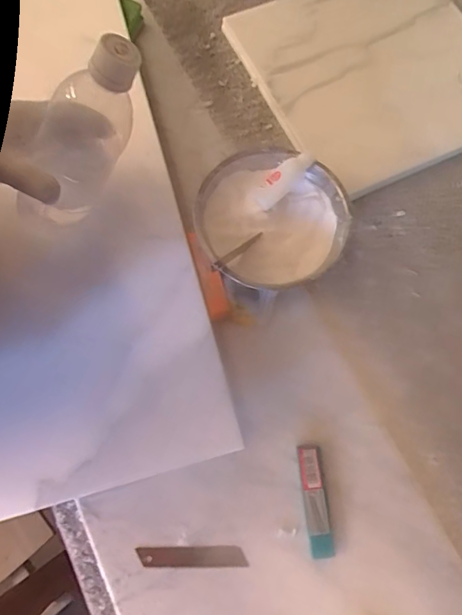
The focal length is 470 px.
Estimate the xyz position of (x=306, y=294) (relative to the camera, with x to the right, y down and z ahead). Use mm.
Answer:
(82, -14, 511)

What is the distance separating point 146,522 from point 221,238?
0.289 m

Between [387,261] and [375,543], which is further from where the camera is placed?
[387,261]

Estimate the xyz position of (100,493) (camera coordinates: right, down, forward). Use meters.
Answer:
(-0.124, 0.177, 0.444)

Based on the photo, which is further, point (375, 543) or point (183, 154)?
point (183, 154)

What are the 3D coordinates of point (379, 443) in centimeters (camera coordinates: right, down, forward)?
(14.9, 13.6, 46.8)

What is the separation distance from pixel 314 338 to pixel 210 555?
232 mm

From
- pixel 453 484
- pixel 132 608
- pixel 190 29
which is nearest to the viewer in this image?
pixel 132 608

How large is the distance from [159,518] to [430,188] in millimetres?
481

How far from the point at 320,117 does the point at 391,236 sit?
0.558 ft

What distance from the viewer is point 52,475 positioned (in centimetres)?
44.3

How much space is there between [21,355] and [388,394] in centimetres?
37.2

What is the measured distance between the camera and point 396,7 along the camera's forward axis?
651mm

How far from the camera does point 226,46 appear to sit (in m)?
0.631

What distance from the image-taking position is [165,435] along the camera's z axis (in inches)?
17.08

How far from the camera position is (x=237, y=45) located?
2.060 ft

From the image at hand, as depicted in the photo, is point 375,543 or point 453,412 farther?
point 453,412

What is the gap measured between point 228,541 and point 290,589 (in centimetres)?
6.9

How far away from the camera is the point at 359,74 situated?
0.588m

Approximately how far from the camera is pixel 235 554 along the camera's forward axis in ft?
1.419

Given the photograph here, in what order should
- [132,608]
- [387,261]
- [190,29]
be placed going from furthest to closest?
[190,29] > [387,261] > [132,608]

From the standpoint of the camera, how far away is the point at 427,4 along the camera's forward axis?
2.134ft

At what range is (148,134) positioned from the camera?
51.9cm
